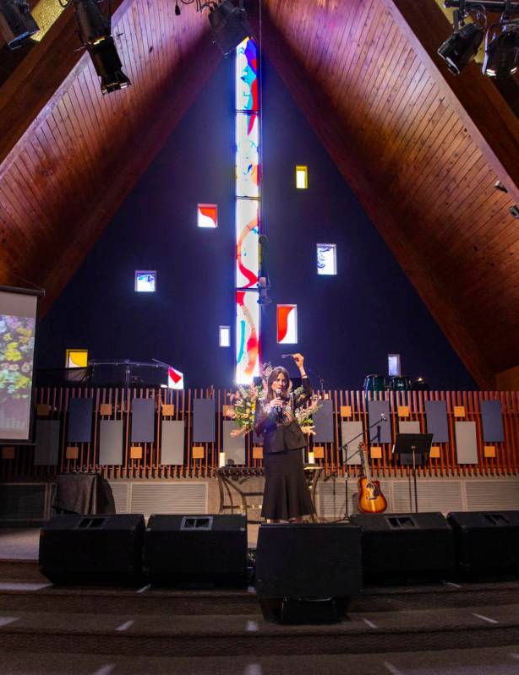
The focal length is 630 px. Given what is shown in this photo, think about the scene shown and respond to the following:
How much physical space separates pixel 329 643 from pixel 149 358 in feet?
25.4

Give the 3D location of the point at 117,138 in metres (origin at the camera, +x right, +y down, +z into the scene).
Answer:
(-2.24, -3.15, 10.00)

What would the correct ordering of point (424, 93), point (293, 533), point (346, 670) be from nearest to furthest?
point (346, 670) < point (293, 533) < point (424, 93)

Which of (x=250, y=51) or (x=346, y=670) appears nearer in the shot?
(x=346, y=670)

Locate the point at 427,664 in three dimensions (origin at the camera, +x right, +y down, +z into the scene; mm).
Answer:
(797, 1554, 3011)

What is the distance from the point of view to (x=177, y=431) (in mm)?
8461

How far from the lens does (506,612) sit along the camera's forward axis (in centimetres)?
364

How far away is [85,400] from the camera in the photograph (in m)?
8.35

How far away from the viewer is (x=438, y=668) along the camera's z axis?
116 inches

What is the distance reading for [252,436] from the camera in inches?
339

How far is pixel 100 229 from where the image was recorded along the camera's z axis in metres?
10.8

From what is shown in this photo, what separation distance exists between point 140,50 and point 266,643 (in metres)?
8.12

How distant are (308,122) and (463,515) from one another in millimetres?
9087

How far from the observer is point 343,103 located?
1057 centimetres

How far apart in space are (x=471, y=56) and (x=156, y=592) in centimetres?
506

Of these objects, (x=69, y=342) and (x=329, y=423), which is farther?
(x=69, y=342)

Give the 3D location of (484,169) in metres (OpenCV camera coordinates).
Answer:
(2.95, -2.20, 8.30)

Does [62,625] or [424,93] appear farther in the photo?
[424,93]

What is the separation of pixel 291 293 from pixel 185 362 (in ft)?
7.21

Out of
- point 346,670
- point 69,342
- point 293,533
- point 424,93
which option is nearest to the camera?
point 346,670

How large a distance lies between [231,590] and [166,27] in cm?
830

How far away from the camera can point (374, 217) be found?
11359mm

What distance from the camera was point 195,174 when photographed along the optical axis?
11.3 m
